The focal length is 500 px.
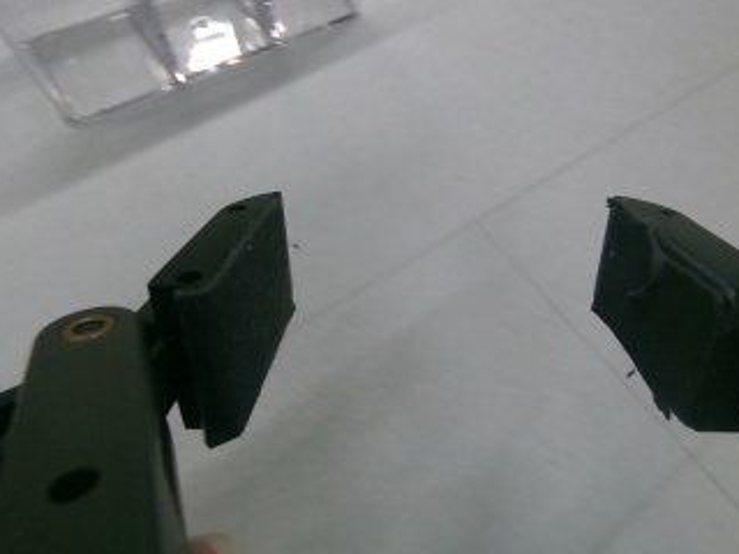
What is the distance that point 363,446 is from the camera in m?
0.130

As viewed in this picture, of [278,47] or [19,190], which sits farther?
[278,47]

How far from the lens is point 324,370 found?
140 millimetres

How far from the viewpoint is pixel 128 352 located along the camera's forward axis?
0.071 metres

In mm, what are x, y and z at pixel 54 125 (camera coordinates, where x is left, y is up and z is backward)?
(113, 54, -188)

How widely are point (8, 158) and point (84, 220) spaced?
0.138ft

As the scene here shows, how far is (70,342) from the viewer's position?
0.240 feet

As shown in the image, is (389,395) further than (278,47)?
No

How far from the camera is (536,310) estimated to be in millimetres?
147

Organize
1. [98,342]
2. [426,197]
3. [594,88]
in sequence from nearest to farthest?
1. [98,342]
2. [426,197]
3. [594,88]

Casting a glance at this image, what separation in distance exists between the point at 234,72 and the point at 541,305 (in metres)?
0.147

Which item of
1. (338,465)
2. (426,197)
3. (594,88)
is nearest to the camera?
(338,465)

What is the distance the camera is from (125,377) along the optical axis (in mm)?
67

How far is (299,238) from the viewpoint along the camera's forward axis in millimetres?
162

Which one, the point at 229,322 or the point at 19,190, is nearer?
the point at 229,322

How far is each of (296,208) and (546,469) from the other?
10.9 centimetres

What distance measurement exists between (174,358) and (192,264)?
1.5cm

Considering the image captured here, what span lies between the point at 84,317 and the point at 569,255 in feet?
0.433

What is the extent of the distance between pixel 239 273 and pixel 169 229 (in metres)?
0.091

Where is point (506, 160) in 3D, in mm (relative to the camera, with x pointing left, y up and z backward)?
(-49, 42, -175)

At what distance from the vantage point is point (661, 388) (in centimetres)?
8.5

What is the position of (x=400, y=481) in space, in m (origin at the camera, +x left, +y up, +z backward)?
(-0.008, -0.051, -0.125)

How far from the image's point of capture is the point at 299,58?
20.4 centimetres
